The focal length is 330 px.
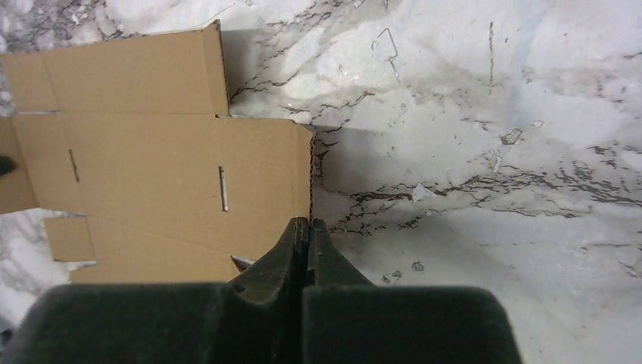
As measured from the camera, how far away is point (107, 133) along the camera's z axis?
0.25 metres

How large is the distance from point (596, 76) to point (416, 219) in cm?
8.6

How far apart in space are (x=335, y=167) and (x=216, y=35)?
9.4 centimetres

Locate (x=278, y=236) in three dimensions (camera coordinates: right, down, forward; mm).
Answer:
(-27, 32, 198)

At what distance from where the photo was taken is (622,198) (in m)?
0.12

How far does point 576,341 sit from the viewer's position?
5.31 inches

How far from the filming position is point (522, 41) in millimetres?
121

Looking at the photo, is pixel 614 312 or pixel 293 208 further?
pixel 293 208

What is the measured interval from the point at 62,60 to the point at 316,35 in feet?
0.69

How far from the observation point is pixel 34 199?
1.026 feet

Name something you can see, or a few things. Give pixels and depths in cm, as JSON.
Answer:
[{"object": "marble table", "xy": [530, 76], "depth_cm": 12.2}]

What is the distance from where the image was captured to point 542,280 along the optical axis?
13.6 centimetres

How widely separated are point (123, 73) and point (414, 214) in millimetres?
209

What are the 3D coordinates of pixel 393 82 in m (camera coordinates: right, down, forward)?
(0.031, -0.045, 0.146)

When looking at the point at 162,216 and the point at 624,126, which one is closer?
the point at 624,126

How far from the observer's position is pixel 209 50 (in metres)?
0.18

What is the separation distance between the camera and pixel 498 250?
0.464 feet

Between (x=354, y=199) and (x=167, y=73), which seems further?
(x=167, y=73)
